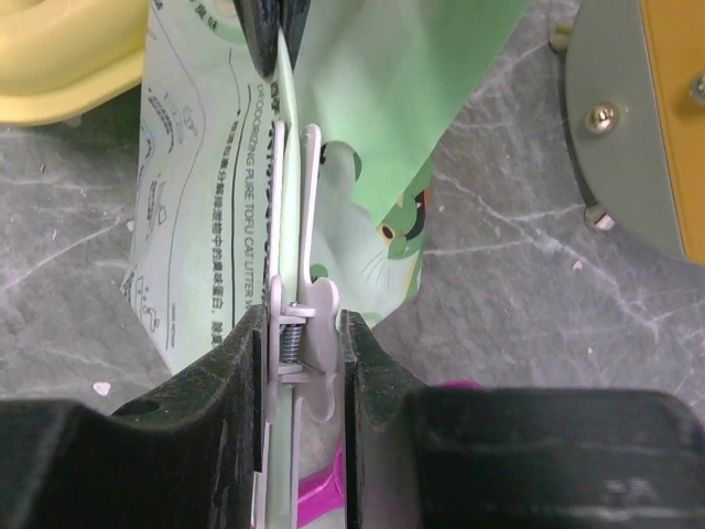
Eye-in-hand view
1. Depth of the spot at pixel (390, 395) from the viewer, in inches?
3.3 in
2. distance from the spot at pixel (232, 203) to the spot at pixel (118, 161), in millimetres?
155 mm
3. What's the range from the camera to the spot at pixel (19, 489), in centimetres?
3.2 cm
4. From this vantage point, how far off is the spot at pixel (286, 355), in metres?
0.153 m
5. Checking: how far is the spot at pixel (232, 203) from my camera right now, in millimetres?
194 mm
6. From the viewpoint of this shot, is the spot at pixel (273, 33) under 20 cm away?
yes
